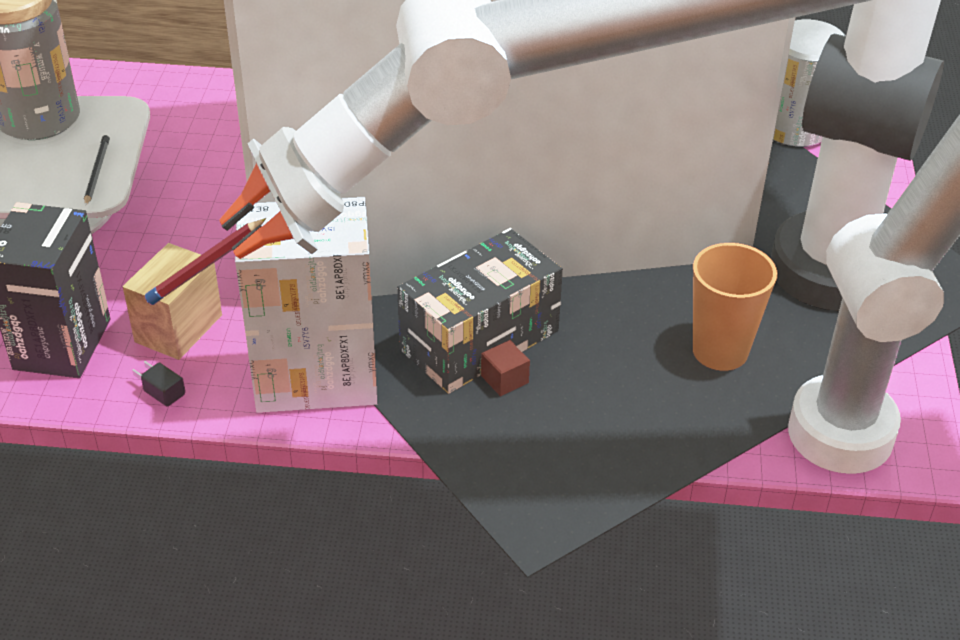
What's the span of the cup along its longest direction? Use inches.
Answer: 4.2 in
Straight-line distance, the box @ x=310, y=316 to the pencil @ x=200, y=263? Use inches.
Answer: 7.2 in
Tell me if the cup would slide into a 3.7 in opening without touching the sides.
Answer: Yes
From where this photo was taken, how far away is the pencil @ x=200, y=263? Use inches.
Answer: 36.7 in
